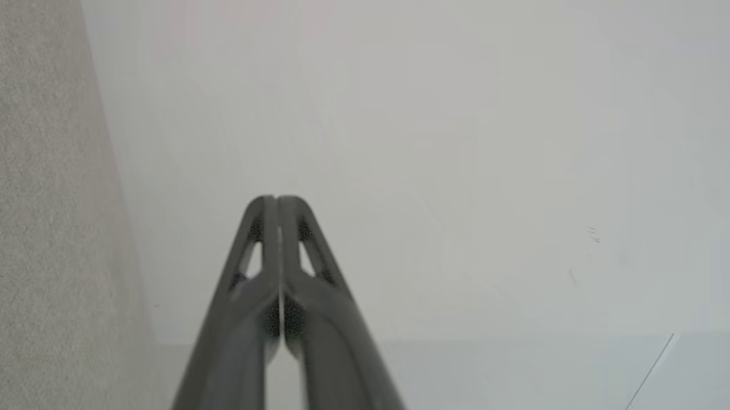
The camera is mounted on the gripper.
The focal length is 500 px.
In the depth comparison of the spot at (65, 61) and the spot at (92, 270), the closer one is the spot at (65, 61).
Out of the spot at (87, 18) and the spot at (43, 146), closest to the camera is the spot at (43, 146).
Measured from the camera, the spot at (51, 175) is 0.282m away.
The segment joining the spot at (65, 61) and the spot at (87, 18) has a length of 0.068m.
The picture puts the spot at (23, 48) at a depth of 0.243m.
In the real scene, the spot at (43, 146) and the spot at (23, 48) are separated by 0.059m, point to point.
